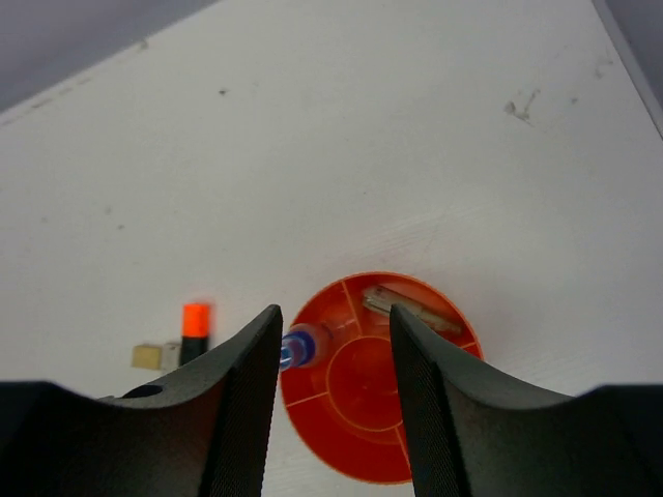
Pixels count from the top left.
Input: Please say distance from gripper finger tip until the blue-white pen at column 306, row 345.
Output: Around 0.123 metres
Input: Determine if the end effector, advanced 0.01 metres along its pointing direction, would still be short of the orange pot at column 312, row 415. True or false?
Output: True
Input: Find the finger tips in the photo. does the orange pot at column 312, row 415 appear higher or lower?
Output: Lower
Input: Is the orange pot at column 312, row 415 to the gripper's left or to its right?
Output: Left
